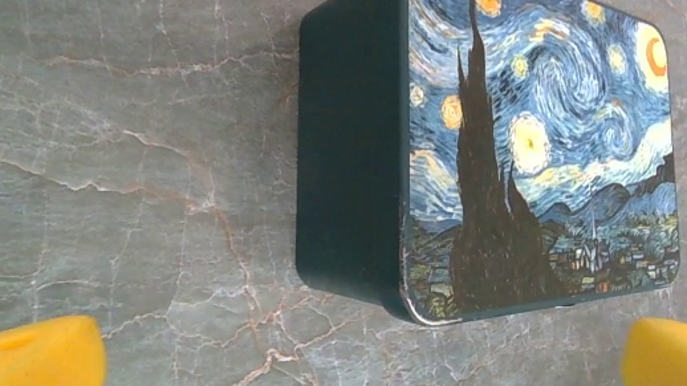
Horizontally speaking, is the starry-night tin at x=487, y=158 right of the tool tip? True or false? true
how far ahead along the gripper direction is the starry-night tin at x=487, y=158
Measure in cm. 9.3 cm
